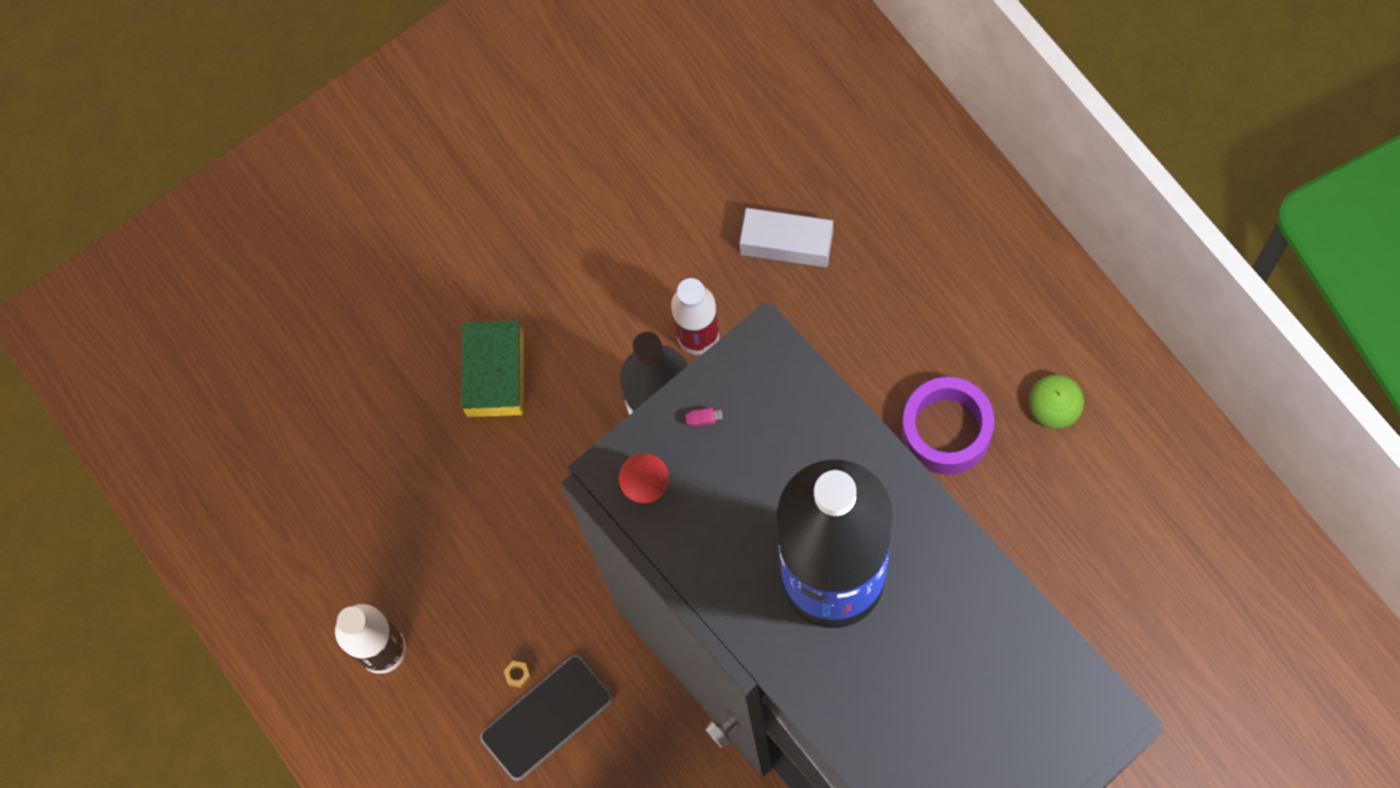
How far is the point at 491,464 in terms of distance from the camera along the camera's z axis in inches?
102.66

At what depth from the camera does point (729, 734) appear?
2.44 metres

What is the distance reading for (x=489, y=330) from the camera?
2.61m

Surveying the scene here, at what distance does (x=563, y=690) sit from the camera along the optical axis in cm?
252.1

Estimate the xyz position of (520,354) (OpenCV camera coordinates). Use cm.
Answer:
(-20.8, -4.6, 261.3)

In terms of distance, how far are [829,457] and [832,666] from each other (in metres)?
0.18

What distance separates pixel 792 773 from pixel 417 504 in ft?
1.74

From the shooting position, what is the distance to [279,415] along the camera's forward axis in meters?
2.64

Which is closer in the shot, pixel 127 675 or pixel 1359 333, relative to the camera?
pixel 1359 333

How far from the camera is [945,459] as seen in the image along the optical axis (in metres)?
2.53

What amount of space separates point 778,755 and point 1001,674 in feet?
2.05

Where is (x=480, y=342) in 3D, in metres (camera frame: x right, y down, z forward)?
(-0.254, -0.060, 2.608)

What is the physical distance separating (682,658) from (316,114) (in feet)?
2.99

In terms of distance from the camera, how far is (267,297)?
8.792 feet

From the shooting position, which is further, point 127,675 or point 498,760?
point 127,675

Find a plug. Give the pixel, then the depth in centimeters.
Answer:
(703, 417), 197.5 centimeters

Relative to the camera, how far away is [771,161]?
2.69 m

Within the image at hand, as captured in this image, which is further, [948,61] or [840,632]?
[948,61]
